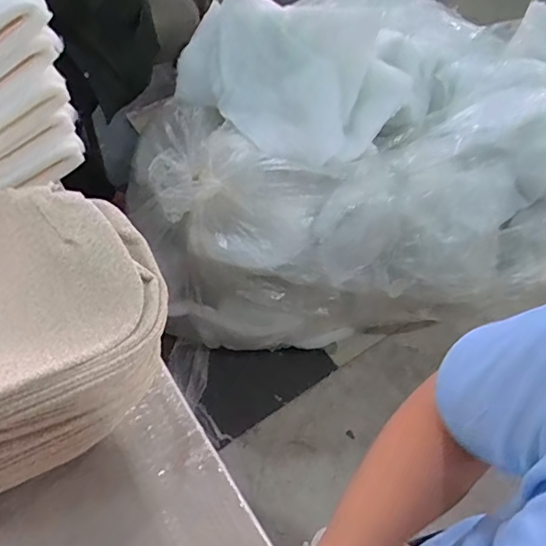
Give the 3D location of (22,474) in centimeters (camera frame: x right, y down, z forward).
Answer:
(-28.6, 23.1, 56.0)

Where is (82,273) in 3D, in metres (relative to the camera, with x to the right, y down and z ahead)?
(-0.212, 0.001, 0.563)

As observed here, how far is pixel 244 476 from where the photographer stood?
131.7 cm

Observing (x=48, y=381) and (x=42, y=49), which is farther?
(x=42, y=49)

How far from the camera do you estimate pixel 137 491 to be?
60.1 centimetres

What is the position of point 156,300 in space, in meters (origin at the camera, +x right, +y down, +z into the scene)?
(-0.132, 0.032, 0.570)

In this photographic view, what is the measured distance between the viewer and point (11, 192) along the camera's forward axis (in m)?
0.623

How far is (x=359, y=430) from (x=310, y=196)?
27.25 inches

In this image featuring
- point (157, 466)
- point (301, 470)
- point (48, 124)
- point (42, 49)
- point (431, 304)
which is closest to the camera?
point (157, 466)

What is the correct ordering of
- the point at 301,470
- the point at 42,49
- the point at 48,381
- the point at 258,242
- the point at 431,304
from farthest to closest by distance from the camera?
the point at 301,470 > the point at 431,304 > the point at 258,242 > the point at 42,49 > the point at 48,381

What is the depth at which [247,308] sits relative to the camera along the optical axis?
127.2 centimetres

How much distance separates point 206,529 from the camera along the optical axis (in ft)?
1.924

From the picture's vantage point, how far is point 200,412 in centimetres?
138.4

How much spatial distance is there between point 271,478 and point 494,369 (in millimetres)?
1107

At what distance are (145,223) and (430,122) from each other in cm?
82.2

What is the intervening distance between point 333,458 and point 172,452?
82.7 cm

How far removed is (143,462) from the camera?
0.621 metres

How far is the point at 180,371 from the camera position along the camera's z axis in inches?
58.55

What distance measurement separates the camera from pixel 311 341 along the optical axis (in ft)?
4.675

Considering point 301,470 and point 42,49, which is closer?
point 42,49

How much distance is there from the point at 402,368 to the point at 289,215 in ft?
2.059

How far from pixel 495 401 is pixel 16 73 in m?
0.712
